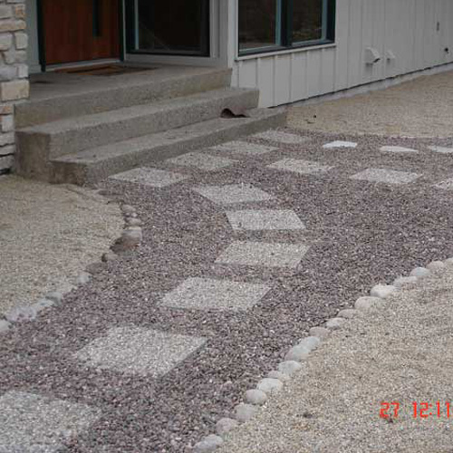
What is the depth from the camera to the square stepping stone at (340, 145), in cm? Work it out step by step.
Opposite edges: (322, 145), (357, 144)
Physical size across the view ~ 30.2 cm
Size in pixels = sqrt((357 - 322)**2 + (145 - 144)**2) = 35 px
Focal length ~ 900 px
Depth = focal length * physical size / size in pixels = 900 * 30.2 / 35 = 776.6 cm
